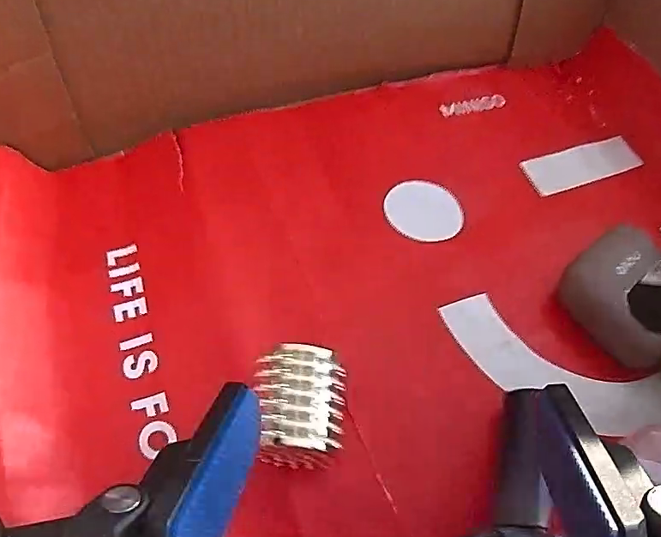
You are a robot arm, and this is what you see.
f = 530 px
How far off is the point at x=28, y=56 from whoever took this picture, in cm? 18.0 centimeters
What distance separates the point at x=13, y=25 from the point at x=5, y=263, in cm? 9.3 centimeters
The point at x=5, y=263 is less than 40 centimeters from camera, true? yep
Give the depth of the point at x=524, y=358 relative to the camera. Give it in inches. 7.1 inches
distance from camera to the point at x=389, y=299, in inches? 7.6 inches
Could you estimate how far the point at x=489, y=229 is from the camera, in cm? 21.4 centimeters
